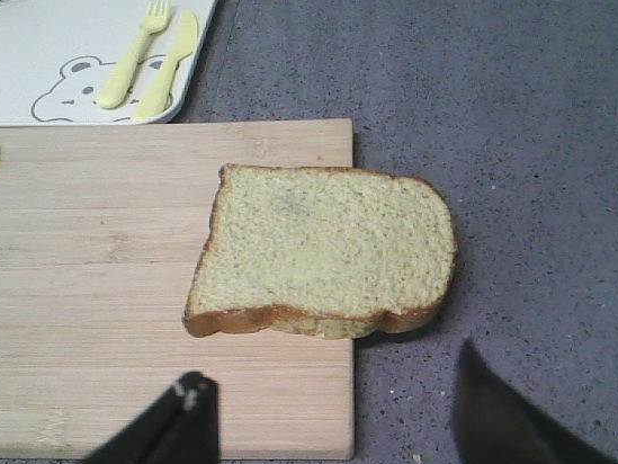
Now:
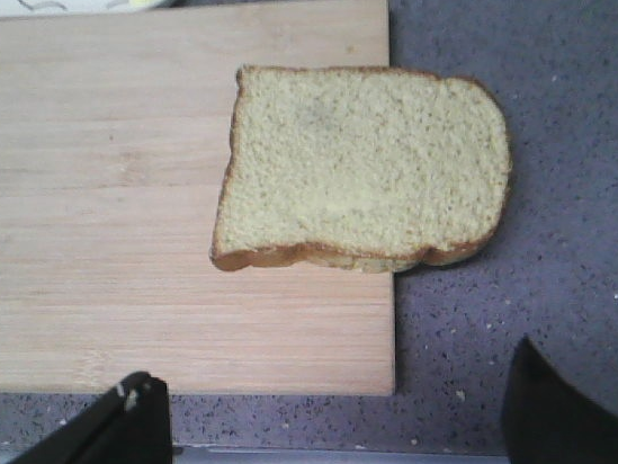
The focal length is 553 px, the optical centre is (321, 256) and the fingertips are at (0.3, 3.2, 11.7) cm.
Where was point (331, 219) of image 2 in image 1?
[296, 285]
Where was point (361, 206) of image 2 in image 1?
[324, 276]
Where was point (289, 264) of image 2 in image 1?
[257, 329]
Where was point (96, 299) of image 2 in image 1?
[68, 361]
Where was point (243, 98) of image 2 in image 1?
[224, 189]
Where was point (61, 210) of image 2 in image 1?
[46, 282]
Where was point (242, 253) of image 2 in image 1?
[213, 315]
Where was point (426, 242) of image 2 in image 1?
[381, 306]
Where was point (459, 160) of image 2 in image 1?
[410, 241]
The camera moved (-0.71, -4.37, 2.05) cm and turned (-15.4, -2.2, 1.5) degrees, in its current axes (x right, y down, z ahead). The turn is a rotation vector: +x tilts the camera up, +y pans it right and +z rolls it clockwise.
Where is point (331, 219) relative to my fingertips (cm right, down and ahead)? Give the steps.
Match in image 1: (296, 285)
Lens distortion: small
Without the rotation = (296, 285) rotated by (15.4, 2.2, -1.5) degrees = (316, 135)
Parallax in y = 135 − 219 = -84 px
Pixels from centre = 135 − 256 = -121 px
Depth = (focal length × move down − pixels from centre × move ahead) ÷ parallax = (553 × (-4.37) − (-121) × 2.05) ÷ (-84) = (-2416.61 − (-248.05)) ÷ (-84) = -2168.56 ÷ (-84) = 25.8 cm
Right of the camera = (x − centre x) × depth ÷ focal length = (331 − 321) × 25.8 ÷ 553 = 0.5 cm
Down from the camera = (y − centre y) × depth ÷ focal length = (219 − 256) × 25.8 ÷ 553 = -1.7 cm
Offset = (right, down, depth) − fingertips = (0.5, -1.7, 25.8) − (0.3, 3.2, 11.7) = (0.2, -4.9, 14.1) cm
If I closed now, would that point be between the fingertips? no
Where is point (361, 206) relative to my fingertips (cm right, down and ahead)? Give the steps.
Match in image 1: (324, 276)
Lens distortion: small
Without the rotation = (324, 276) rotated by (15.4, 2.2, -1.5) degrees = (344, 125)
Parallax in y = 125 − 206 = -81 px
Pixels from centre = 125 − 256 = -131 px
Depth = (focal length × move down − pixels from centre × move ahead) ÷ parallax = (553 × (-4.37) − (-131) × 2.05) ÷ (-81) = (-2416.61 − (-268.55)) ÷ (-81) = -2148.06 ÷ (-81) = 26.5 cm
Right of the camera = (x − centre x) × depth ÷ focal length = (361 − 321) × 26.5 ÷ 553 = 1.9 cm
Down from the camera = (y − centre y) × depth ÷ focal length = (206 − 256) × 26.5 ÷ 553 = -2.4 cm
Offset = (right, down, depth) − fingertips = (1.9, -2.4, 26.5) − (0.3, 3.2, 11.7) = (1.6, -5.6, 14.8) cm
If I closed now, would that point be between the fingertips? no
